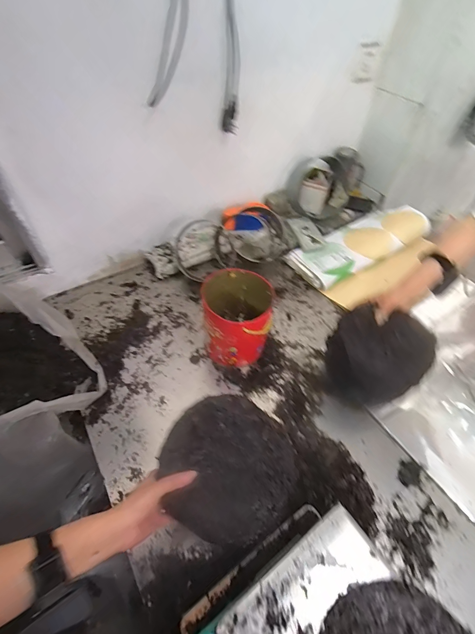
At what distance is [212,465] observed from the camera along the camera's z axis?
501mm

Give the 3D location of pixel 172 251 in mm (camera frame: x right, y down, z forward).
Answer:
(-206, -206, 1040)

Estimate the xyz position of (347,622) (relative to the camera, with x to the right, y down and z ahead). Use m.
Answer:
(0.134, 0.373, 0.403)

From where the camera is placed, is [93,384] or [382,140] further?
[382,140]

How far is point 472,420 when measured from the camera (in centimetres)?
81.5

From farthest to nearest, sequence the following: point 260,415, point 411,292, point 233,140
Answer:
point 233,140
point 411,292
point 260,415

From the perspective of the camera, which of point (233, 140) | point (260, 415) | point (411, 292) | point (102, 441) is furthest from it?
point (233, 140)

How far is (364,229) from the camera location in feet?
3.69

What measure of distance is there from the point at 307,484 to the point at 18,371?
2.170 ft

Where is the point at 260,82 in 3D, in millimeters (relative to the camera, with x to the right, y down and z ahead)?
(59, -609, 857)

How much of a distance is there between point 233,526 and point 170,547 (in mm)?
228

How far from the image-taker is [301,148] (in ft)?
3.57

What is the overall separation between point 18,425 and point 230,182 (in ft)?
2.79

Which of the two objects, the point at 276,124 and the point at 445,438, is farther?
the point at 276,124

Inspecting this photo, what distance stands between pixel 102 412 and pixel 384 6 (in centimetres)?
129.5

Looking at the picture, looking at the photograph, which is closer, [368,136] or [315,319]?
[315,319]

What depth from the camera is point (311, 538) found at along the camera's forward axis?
0.48 meters

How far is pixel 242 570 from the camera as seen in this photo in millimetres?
529

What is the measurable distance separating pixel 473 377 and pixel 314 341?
1.248 feet

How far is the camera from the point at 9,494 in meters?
0.60

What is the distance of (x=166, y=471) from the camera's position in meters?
0.48

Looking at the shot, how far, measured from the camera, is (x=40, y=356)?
781mm

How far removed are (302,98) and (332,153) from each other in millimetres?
240
